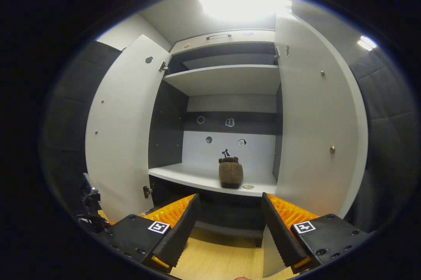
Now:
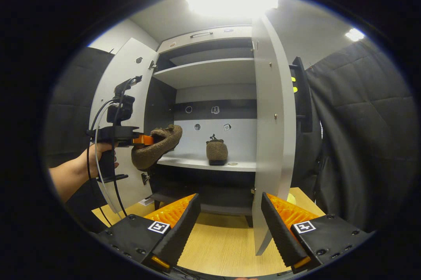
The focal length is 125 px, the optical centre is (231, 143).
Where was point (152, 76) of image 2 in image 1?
[163, 79]
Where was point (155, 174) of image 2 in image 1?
[159, 188]
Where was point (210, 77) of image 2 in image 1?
[227, 85]
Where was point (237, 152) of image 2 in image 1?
[253, 172]
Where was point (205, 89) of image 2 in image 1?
[220, 98]
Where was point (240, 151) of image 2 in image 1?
[256, 171]
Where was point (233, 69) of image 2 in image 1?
[254, 78]
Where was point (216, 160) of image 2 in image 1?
[229, 182]
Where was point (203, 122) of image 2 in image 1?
[215, 135]
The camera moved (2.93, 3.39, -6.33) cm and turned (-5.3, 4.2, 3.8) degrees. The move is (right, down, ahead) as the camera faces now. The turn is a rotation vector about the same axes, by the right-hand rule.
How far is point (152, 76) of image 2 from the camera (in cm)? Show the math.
In image 1: (163, 79)
Lens distortion: too large to triangulate
Depth ≈ 43.8 cm
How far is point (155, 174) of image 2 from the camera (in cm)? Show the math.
In image 1: (159, 188)
Lens distortion: too large to triangulate
Depth ≈ 50.2 cm
